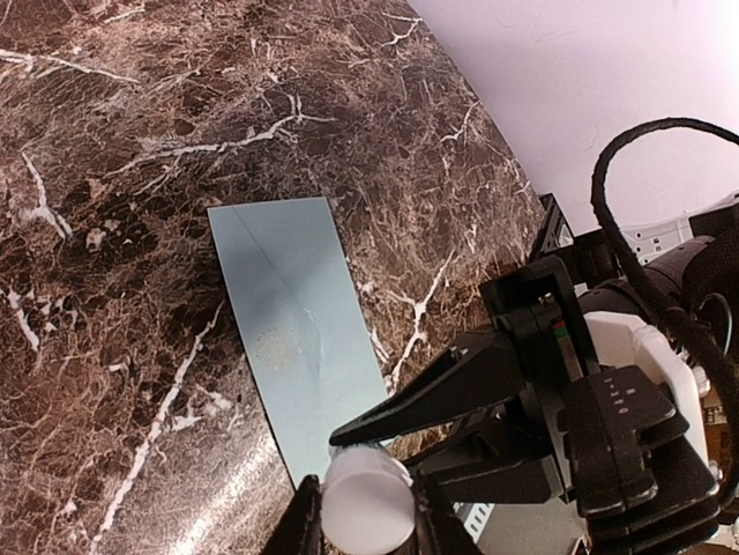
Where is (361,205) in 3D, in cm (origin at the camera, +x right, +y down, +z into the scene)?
(0.2, -7.0, 37.0)

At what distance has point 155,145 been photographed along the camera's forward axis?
253mm

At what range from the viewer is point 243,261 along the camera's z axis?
277mm

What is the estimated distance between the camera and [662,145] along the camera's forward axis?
0.54 metres

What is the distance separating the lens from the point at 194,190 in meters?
0.27

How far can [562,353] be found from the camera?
0.397ft

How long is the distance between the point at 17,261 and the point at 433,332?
35.9cm

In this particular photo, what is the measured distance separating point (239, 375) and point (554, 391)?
20.5cm

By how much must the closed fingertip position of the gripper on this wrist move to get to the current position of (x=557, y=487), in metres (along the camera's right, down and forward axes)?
(0.068, 0.020, 0.024)

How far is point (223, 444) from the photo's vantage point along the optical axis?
23.8 cm

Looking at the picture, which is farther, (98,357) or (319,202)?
(319,202)

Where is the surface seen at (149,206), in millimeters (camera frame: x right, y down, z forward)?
(-144, -50, 242)

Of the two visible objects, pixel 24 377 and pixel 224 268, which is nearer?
pixel 24 377

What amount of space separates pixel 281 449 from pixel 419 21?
2.116 feet

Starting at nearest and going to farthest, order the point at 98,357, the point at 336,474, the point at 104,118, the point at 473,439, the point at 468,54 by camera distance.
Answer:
the point at 336,474, the point at 473,439, the point at 98,357, the point at 104,118, the point at 468,54

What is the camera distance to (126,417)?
7.99 inches

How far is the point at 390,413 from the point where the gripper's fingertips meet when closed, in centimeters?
4.6

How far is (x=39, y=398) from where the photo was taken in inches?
6.73

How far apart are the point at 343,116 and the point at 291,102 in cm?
6.2

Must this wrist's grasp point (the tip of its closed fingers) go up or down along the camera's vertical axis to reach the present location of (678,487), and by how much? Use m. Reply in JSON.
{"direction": "up", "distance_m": 0.019}

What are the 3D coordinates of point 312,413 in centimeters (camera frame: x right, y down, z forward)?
(-3.5, 10.0, 28.4)

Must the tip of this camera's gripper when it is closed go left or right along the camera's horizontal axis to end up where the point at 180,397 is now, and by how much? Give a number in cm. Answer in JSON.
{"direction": "left", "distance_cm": 11.7}

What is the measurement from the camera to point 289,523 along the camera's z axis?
0.07m

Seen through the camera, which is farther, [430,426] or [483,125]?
[483,125]

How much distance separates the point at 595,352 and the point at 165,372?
23.3 cm

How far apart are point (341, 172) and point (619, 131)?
1.797 ft

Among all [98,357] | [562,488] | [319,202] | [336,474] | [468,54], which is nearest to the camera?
[336,474]
